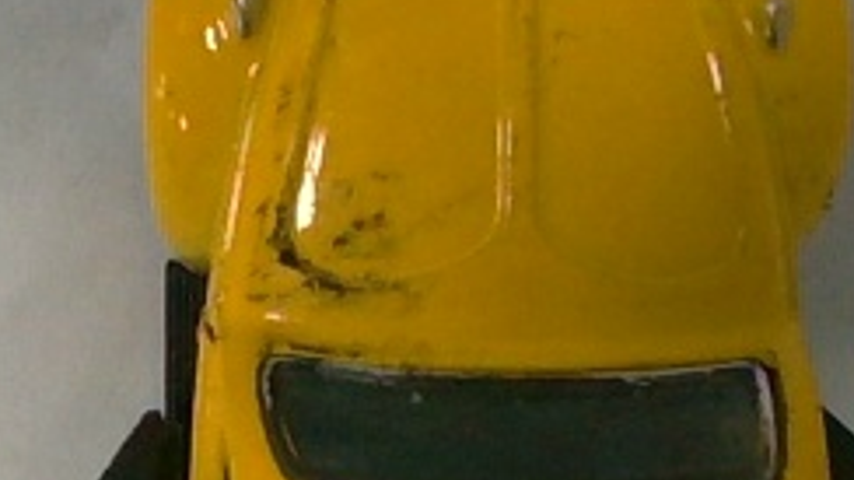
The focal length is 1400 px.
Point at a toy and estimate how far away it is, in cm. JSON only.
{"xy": [505, 439], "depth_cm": 7.7}
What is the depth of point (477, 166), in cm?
8.0
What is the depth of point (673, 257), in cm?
8.0
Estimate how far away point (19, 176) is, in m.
0.11
